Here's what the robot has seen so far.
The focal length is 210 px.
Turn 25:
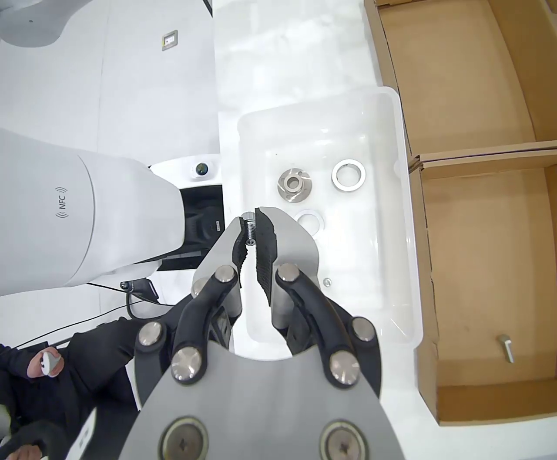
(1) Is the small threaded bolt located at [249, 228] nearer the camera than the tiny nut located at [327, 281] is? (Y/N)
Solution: Y.
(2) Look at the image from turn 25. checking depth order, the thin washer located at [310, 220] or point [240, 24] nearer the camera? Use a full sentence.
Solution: Checking the thin washer located at [310, 220] against point [240, 24], the one with less depth is the thin washer located at [310, 220].
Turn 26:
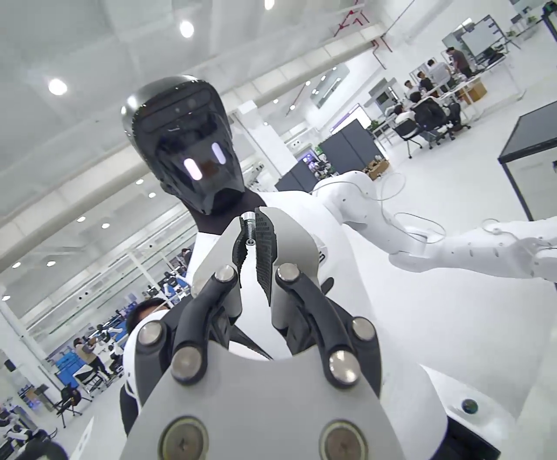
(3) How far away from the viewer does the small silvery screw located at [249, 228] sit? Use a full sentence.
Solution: Relative to the camera, the small silvery screw located at [249, 228] sits at a depth of 12.6 centimetres.
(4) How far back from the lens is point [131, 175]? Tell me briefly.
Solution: The depth at point [131, 175] is 402.7 centimetres.
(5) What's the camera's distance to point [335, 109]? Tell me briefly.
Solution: The camera sees point [335, 109] at a depth of 606.9 centimetres.
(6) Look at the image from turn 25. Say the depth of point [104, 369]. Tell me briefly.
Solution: Point [104, 369] lies at roughly 73.1 centimetres from the camera.
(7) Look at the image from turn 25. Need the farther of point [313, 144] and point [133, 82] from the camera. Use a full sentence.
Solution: Comparing point [313, 144] with point [133, 82], the object at greater depth is point [133, 82].
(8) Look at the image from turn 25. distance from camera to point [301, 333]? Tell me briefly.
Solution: Point [301, 333] appears at a camera distance of 8.0 centimetres.
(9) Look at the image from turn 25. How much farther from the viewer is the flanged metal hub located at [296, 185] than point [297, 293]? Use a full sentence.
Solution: Compared with point [297, 293], the flanged metal hub located at [296, 185] is farther from the lens by 25.9 centimetres.
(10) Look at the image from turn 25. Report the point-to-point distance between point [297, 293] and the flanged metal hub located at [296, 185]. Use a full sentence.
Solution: The segment joining point [297, 293] and the flanged metal hub located at [296, 185] has a length of 27.6 centimetres.
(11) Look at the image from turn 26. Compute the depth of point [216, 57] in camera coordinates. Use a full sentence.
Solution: As far as I can tell, point [216, 57] is 372.9 centimetres from the camera.
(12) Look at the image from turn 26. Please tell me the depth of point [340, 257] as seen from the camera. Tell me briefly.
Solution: The image puts point [340, 257] at a depth of 33.9 centimetres.
